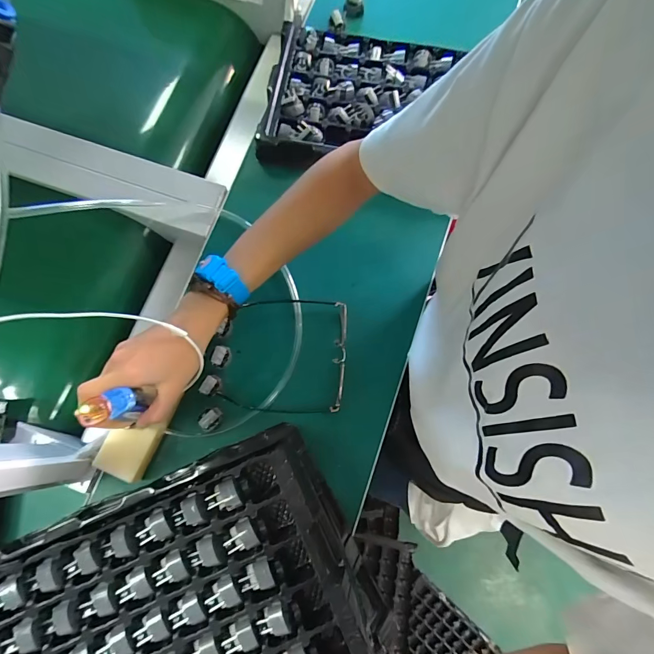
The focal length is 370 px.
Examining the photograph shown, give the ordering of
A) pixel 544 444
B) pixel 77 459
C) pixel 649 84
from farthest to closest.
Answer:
pixel 77 459, pixel 544 444, pixel 649 84

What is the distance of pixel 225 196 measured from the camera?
50.8 cm

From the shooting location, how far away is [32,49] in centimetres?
64.3

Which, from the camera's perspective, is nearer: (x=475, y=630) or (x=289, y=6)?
(x=289, y=6)

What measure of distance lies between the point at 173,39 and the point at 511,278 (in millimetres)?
676

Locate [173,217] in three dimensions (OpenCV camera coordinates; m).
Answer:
(-0.207, -0.142, 0.492)

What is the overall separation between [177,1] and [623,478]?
79.4 centimetres

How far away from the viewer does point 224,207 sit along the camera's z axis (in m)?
0.501

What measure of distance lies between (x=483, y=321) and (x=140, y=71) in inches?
29.58

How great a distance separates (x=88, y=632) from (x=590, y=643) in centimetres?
39.5

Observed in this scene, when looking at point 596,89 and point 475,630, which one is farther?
point 475,630

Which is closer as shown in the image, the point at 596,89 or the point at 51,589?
the point at 596,89

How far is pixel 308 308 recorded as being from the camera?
18.44 inches

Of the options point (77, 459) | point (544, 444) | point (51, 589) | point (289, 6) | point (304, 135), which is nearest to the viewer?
point (544, 444)

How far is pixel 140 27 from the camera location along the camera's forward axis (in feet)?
1.994

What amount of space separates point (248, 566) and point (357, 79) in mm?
600

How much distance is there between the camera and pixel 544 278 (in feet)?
0.789

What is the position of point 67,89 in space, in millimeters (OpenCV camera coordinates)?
(-499, -447, 716)

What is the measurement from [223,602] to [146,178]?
1.675 feet

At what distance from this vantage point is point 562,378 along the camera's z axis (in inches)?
9.09

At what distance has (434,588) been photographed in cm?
102.7

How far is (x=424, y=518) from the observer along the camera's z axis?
1.668 ft

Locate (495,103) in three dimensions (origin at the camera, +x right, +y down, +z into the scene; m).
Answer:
(0.105, -0.139, 0.255)
